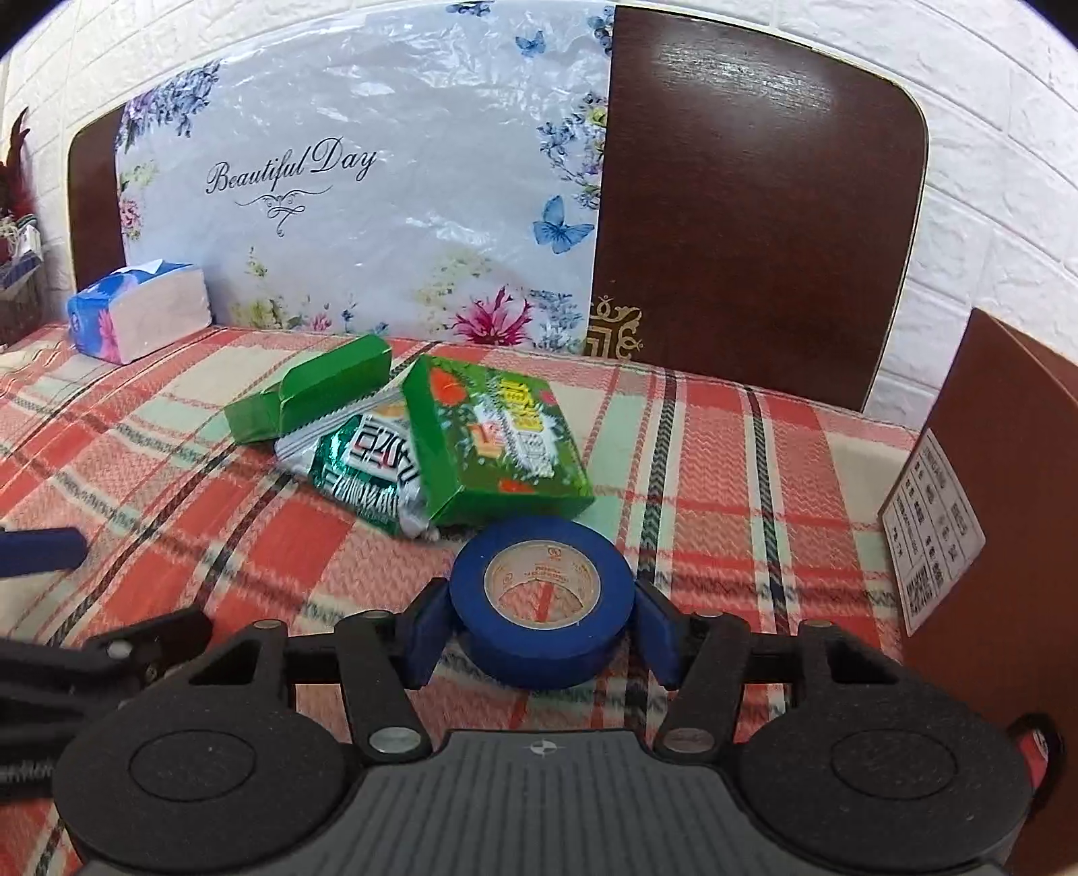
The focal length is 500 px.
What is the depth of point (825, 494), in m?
0.211
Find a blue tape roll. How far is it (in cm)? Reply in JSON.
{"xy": [518, 655], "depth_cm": 12.7}
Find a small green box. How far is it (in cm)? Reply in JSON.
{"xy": [496, 451], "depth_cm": 16.8}
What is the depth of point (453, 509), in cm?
15.6
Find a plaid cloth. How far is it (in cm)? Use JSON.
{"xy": [739, 500], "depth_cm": 20.7}
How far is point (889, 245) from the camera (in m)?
0.244
